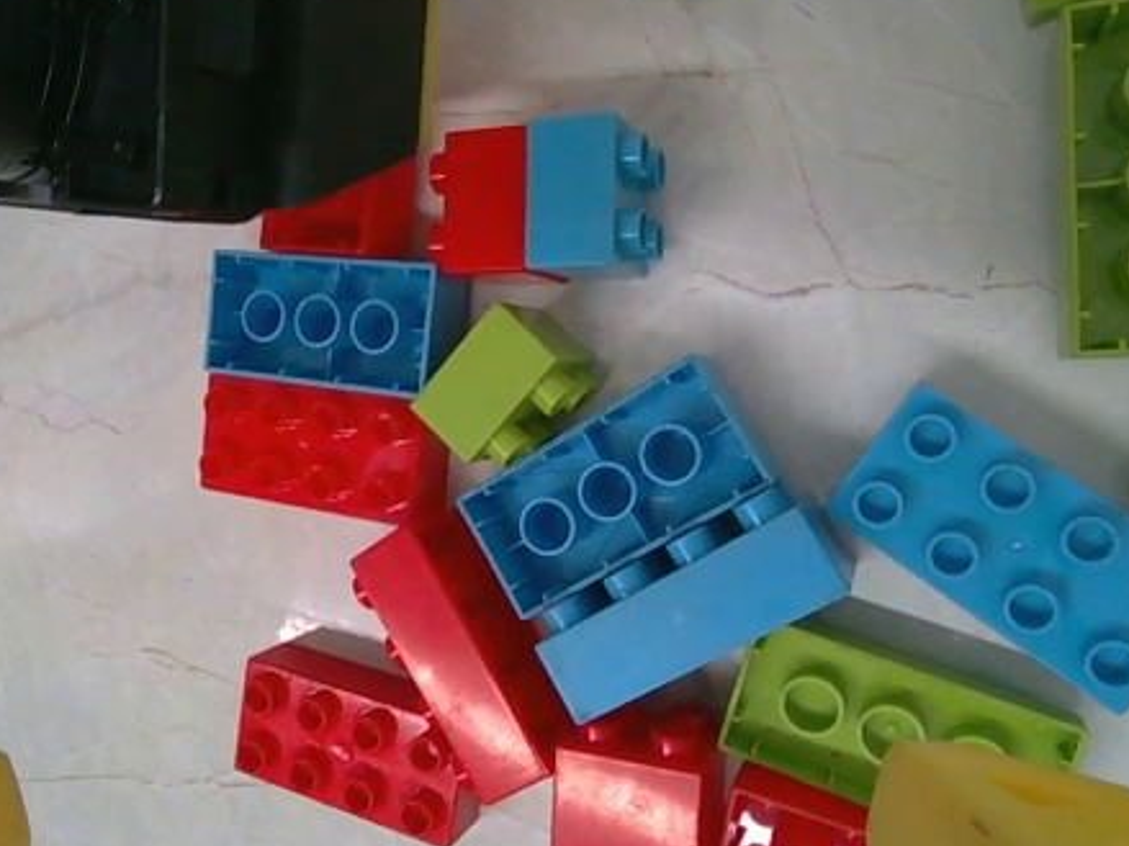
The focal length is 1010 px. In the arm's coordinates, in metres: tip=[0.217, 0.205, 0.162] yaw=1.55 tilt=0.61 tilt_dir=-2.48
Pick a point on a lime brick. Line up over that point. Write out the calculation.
Lime brick: at (826, 703)
Spot straight below the gripper: (684, 591)
Error right in the picture ≈ 0.027 m
Error up in the picture ≈ -0.026 m
Picture right, in the arm's axes = (cos(yaw), sin(yaw)) = (cos(1.55), sin(1.55)) = (0.021, 1.000)
Picture up, in the arm's axes = (-sin(yaw), cos(yaw)) = (-1.000, 0.021)
Move = error right × picture right + error up × picture up = 0.027 × (0.021, 1.000) + (-0.026) × (-1.000, 0.021) = (0.027, 0.026) m
Goal = tip + move = (0.217, 0.205) + (0.027, 0.026) = (0.244, 0.231) m
Length of the move = √(0.027² + 0.026²) = 0.037 m
Lined up to begin with (within 0.02 m)? 0.037 ≥ 0.02, so no
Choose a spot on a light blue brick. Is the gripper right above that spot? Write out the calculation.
Light blue brick: at (672, 466)
Spot straight below the gripper: (684, 591)
Error right in the picture ≈ -0.004 m
Error up in the picture ≈ 0.024 m
Picture right, in the arm's axes = (cos(yaw), sin(yaw)) = (cos(1.55), sin(1.55)) = (0.021, 1.000)
Picture up, in the arm's axes = (-sin(yaw), cos(yaw)) = (-1.000, 0.021)
Move = error right × picture right + error up × picture up = -0.004 × (0.021, 1.000) + 0.024 × (-1.000, 0.021) = (-0.024, -0.003) m
Goal = tip + move = (0.217, 0.205) + (-0.024, -0.003) = (0.193, 0.202) m
Length of the move = √((-0.024)² + (-0.003)²) = 0.024 m
Lined up (within 0.02 m)? 0.024 ≥ 0.02, so no
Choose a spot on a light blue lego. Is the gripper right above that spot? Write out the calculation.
Light blue lego: at (597, 171)
Spot straight below the gripper: (684, 591)
Error right in the picture ≈ -0.016 m
Error up in the picture ≈ 0.086 m
Picture right, in the arm's axes = (cos(yaw), sin(yaw)) = (cos(1.55), sin(1.55)) = (0.021, 1.000)
Picture up, in the arm's axes = (-sin(yaw), cos(yaw)) = (-1.000, 0.021)
Move = error right × picture right + error up × picture up = -0.016 × (0.021, 1.000) + 0.086 × (-1.000, 0.021) = (-0.086, -0.014) m
Goal = tip + move = (0.217, 0.205) + (-0.086, -0.014) = (0.131, 0.191) m
Length of the move = √((-0.086)² + (-0.014)²) = 0.087 m
Lined up (within 0.02 m)? 0.087 ≥ 0.02, so no
